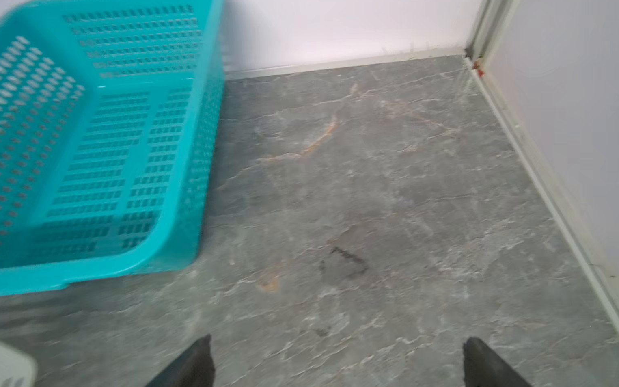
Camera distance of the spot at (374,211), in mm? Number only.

300

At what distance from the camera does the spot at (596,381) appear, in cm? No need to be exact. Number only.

20

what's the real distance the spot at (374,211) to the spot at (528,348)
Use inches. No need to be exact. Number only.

7

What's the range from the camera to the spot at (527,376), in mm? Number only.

208

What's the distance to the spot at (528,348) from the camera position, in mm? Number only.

217

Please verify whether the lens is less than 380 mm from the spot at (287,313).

yes

